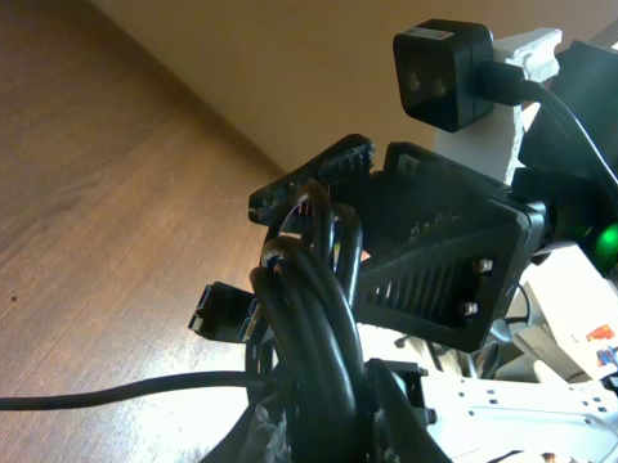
point x=538, y=315 to point x=86, y=437 depth separation - 2.319 m.
camera range to point x=484, y=335 - 0.172 m.
point x=576, y=216 depth value - 0.237 m.
point x=83, y=315 → point x=576, y=216 length - 0.407 m.
